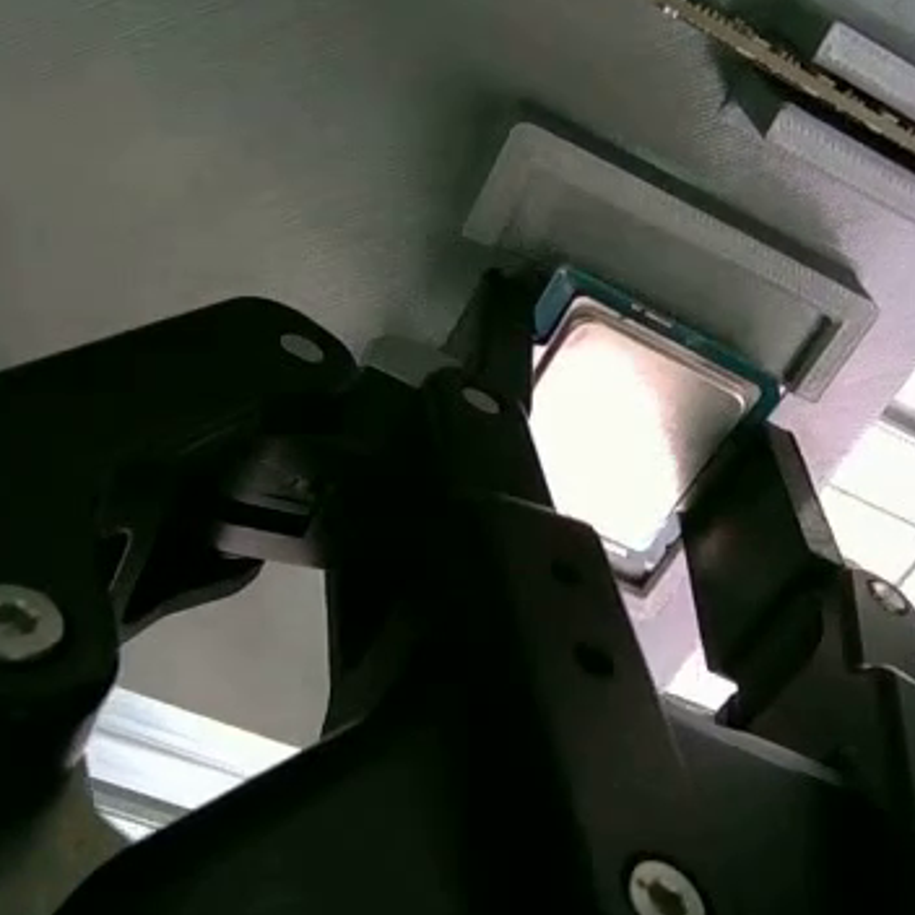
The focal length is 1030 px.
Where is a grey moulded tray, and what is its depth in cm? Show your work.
Pixel: (560, 201)
Opposite edges: (492, 171), (856, 343)
Span in the image = √((856 − 492)² + (343 − 171)²) = 403 px
True span ≈ 5.8 cm
Distance = focal length × true span / span in the image = 1030 × 5.8 / 403 = 14.8 cm
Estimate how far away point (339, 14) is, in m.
0.136
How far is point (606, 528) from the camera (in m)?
0.161
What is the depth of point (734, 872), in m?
0.070
